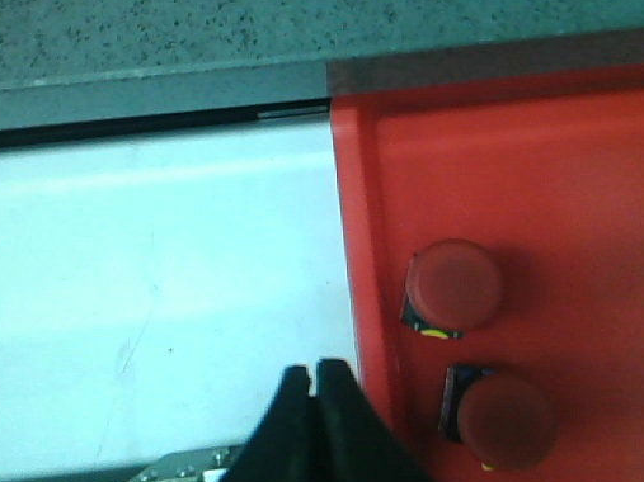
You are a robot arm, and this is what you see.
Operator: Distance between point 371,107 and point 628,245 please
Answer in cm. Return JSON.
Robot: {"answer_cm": 15.0}
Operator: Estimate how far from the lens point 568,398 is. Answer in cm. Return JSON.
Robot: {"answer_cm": 31.3}
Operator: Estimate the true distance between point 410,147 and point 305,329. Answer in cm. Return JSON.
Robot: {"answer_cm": 11.2}
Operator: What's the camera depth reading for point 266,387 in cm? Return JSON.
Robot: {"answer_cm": 32.0}
